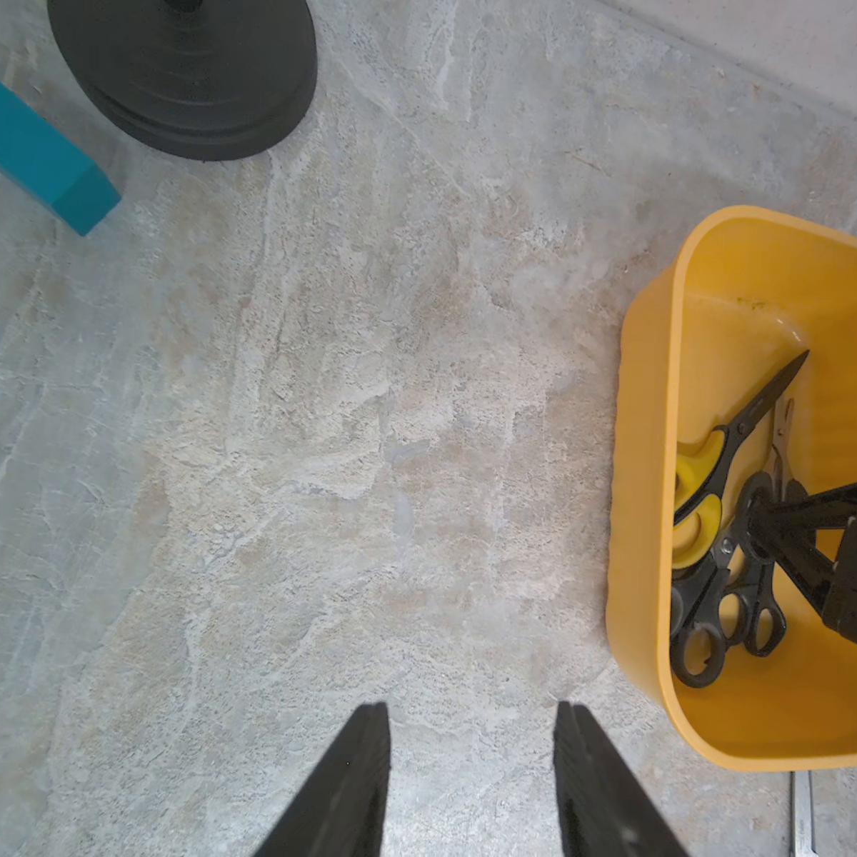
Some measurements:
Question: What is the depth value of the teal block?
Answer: 7.4 inches

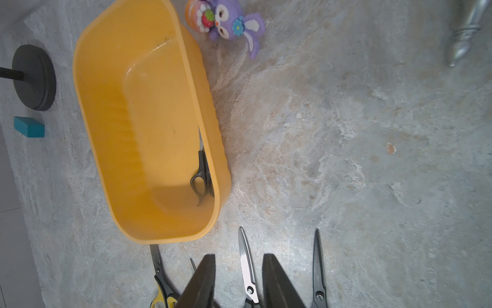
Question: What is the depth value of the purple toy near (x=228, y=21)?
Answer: 7.1 inches

